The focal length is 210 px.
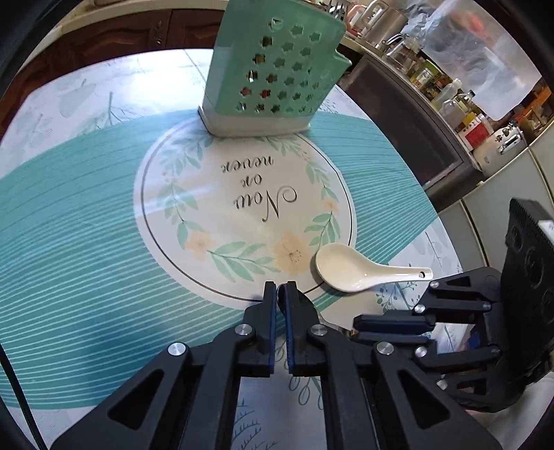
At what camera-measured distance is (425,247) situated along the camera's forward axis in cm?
22.7

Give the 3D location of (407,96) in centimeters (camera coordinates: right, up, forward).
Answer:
(42.4, 44.8, 48.3)

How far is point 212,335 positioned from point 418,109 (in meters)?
0.750

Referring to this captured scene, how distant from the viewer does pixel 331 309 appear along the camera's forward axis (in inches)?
5.63

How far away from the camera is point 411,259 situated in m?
0.204

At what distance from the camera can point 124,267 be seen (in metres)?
0.103

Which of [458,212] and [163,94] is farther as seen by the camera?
[458,212]

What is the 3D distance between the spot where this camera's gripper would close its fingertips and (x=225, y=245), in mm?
43

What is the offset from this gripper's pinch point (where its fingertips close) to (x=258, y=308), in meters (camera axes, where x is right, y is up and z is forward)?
(-0.007, 0.002, -0.040)

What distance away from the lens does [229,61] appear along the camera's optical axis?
11.2 cm

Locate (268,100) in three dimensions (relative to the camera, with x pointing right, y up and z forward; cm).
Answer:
(-0.6, 11.3, 15.5)

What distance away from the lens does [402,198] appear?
9.80 inches

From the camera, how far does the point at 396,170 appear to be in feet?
0.916

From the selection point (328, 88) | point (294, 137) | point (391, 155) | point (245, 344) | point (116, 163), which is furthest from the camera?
point (391, 155)

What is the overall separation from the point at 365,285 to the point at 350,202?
8.5 cm

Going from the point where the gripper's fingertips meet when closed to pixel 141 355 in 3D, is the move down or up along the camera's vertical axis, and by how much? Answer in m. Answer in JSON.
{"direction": "down", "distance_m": 0.032}

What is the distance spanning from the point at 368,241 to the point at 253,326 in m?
0.146

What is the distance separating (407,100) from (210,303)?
0.761 metres

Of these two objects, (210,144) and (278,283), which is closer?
(278,283)

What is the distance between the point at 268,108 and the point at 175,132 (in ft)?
0.277

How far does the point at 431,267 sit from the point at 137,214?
1.020ft

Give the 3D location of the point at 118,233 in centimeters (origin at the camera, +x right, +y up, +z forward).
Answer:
(-10.0, 0.1, 10.9)

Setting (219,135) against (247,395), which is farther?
(219,135)

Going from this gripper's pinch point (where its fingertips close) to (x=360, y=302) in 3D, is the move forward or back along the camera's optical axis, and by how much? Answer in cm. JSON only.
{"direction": "forward", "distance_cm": 2.4}

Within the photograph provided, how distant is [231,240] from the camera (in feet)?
0.452

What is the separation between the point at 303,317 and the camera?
8.5 centimetres

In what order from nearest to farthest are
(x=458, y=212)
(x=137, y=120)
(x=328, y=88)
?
(x=137, y=120), (x=328, y=88), (x=458, y=212)
